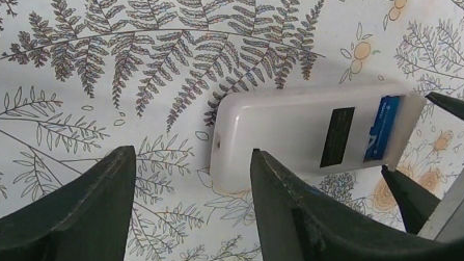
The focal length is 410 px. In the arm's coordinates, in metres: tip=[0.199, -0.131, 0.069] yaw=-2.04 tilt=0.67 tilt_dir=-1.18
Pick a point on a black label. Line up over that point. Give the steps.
Black label: pixel (342, 116)
Going straight down, the gripper lands at: (142, 108)
Error right in the image ≈ 0.109 m
Error up in the image ≈ -0.016 m
Image right, in the arm's axes = (cos(yaw), sin(yaw)) = (cos(-2.04), sin(-2.04)) = (-0.452, -0.892)
Image up, in the arm's axes = (-sin(yaw), cos(yaw)) = (0.892, -0.452)
Move = error right × image right + error up × image up = 0.109 × (-0.452, -0.892) + (-0.016) × (0.892, -0.452) = (-0.064, -0.090) m
Goal = tip + move = (0.199, -0.131) + (-0.064, -0.090) = (0.135, -0.221) m
Length of the move = √((-0.064)² + (-0.090)²) = 0.110 m
Lined up before the move (within 0.02 m)? 0.110 ≥ 0.02, so no
